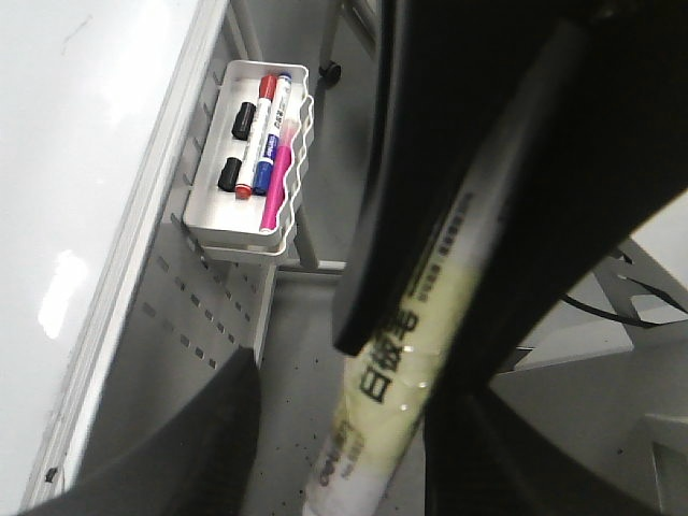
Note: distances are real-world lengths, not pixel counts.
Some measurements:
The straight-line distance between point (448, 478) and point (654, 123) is 0.069 metres.
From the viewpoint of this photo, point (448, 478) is 0.098 metres away.
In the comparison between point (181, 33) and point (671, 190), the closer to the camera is point (671, 190).
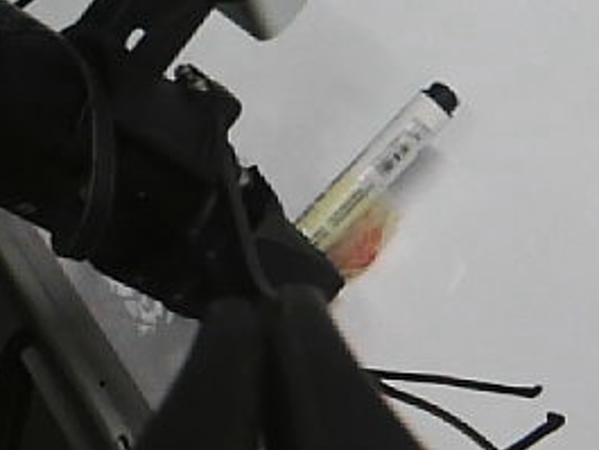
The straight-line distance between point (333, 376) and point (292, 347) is 0.006 metres.
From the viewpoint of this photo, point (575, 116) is 0.429 metres away.
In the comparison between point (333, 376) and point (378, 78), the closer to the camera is point (333, 376).
